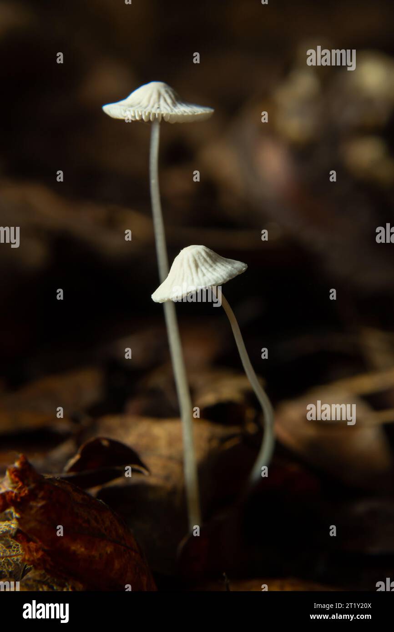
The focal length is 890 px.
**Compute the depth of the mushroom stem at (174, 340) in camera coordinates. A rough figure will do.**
~102 mm.

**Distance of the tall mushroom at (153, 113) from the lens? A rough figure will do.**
~97 mm.

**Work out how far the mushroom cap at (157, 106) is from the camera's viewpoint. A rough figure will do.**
~95 mm.

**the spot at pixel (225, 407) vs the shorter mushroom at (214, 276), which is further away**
The spot at pixel (225, 407).

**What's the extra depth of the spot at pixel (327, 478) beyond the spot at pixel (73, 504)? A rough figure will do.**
~32 mm.

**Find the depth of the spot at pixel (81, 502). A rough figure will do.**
~86 mm.

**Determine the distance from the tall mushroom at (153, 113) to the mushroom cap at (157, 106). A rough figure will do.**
~2 mm.

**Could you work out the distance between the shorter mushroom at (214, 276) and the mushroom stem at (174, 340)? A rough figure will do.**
~16 mm.

